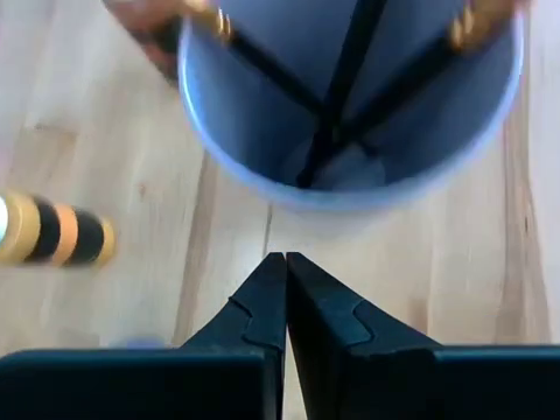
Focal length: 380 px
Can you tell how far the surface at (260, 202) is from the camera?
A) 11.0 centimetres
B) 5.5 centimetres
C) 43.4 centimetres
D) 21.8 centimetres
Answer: D) 21.8 centimetres
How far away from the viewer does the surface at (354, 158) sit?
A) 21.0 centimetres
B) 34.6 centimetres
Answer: A) 21.0 centimetres
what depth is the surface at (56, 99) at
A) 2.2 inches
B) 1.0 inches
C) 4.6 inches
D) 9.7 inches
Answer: D) 9.7 inches
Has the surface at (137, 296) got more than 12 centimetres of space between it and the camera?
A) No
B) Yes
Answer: B) Yes
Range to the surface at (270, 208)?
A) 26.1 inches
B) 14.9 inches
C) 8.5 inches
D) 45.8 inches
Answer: C) 8.5 inches
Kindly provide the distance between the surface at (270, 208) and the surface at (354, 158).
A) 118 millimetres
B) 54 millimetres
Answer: B) 54 millimetres
